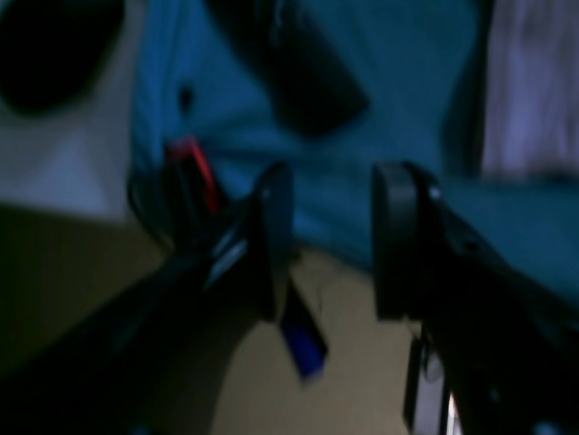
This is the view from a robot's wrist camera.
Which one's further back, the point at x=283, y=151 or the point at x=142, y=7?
point at x=142, y=7
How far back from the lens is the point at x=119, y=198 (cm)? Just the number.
26.6
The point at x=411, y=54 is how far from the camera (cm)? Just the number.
22.0
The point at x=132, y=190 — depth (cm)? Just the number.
25.0
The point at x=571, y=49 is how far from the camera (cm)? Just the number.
19.6
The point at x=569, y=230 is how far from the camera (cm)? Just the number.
18.9
